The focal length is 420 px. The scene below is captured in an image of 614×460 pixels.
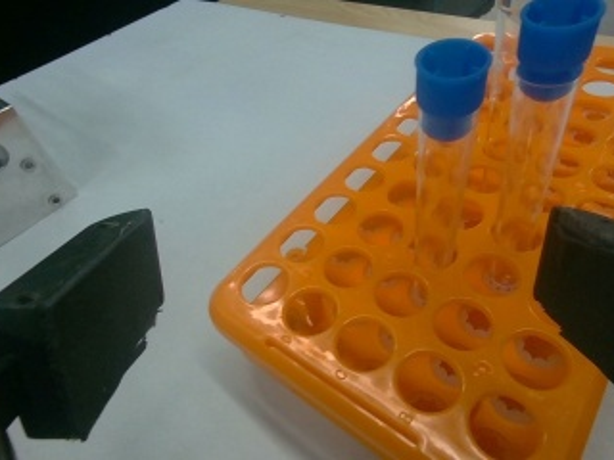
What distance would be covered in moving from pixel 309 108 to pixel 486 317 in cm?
24.1

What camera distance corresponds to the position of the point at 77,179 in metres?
0.320

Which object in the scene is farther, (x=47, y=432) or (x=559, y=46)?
(x=559, y=46)

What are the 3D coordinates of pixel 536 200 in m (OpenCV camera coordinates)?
(0.074, -0.010, 0.133)

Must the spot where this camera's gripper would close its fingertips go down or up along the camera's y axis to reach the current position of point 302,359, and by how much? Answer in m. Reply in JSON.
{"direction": "down", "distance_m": 0.035}

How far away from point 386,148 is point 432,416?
13.3cm

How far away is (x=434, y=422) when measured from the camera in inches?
4.49

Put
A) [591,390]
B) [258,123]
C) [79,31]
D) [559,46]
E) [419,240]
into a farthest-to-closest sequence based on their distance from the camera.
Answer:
[79,31] > [258,123] > [419,240] > [591,390] > [559,46]

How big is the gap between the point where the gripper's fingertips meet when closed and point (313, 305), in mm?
45

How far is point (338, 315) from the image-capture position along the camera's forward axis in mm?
142

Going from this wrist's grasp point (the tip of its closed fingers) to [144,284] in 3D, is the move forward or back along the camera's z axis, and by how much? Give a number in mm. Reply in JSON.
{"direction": "back", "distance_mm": 25}

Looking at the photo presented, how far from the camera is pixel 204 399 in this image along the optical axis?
0.182 meters

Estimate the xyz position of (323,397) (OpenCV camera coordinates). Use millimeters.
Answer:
(5, 52, 129)

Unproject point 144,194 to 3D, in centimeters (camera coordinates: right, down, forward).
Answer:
(-11.3, -2.5, 29.3)

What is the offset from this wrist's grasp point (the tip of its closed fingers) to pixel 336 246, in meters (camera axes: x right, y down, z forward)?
(0.000, 0.000, 0.051)

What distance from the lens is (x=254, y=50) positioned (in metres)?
0.427

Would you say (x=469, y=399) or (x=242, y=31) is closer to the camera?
(x=469, y=399)

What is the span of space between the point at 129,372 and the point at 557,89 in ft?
0.663

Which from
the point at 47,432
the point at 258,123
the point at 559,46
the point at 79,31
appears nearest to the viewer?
the point at 47,432

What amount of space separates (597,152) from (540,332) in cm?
9.5

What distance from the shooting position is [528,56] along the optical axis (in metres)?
0.095

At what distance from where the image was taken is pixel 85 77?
0.454m

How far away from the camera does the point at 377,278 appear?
0.149 metres

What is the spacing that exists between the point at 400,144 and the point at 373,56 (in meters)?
0.206

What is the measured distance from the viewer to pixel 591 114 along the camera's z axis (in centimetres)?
19.7

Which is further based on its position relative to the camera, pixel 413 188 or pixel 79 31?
pixel 79 31

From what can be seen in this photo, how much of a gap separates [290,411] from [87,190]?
230mm
